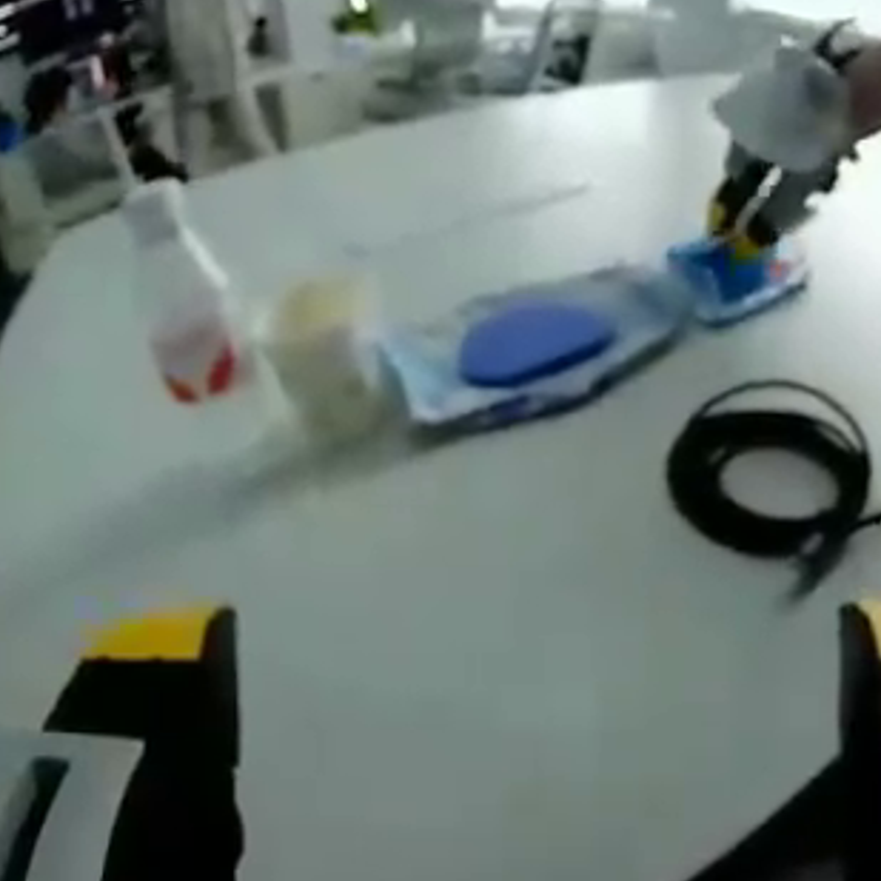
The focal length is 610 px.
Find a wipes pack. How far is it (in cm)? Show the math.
Pixel: (523, 349)
Edge pixels: (399, 382), (688, 315)
Size in pixels = √((688 - 399)² + (382 - 315)²) = 297 px
True size ≈ 20.3 cm
Depth = focal length · true size / size in pixels = 610 · 20.3 / 297 = 41.7 cm
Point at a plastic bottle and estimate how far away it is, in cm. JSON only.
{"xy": [186, 317], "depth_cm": 27.0}
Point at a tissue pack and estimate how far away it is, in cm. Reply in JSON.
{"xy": [742, 275], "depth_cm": 46.2}
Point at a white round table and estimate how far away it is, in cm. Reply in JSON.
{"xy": [451, 625], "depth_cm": 24.7}
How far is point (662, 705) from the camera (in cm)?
20.8
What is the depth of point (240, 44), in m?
2.227
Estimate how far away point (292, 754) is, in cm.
19.2
